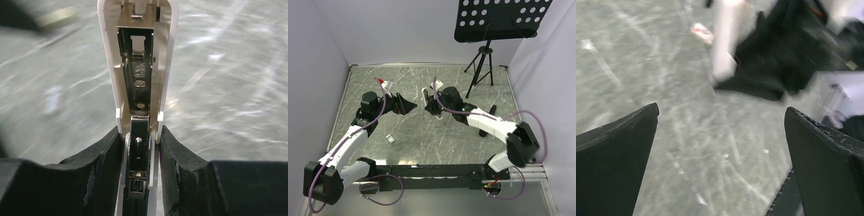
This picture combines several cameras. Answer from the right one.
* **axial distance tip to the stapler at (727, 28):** 74 millimeters
